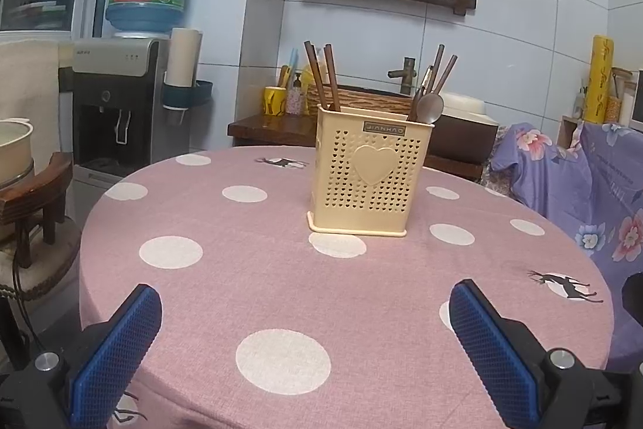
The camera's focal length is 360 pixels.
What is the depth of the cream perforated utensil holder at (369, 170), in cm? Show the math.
True span ≈ 13.2 cm
Edges: (315, 167), (417, 178)
Span in pixels = √((417 − 315)² + (178 − 167)²) = 103 px
Distance from the camera = focal length × true span / span in pixels = 360 × 13.2 / 103 = 46.1 cm
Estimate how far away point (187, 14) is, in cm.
108.7
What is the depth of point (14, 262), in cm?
41.7
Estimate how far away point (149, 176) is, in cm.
57.6
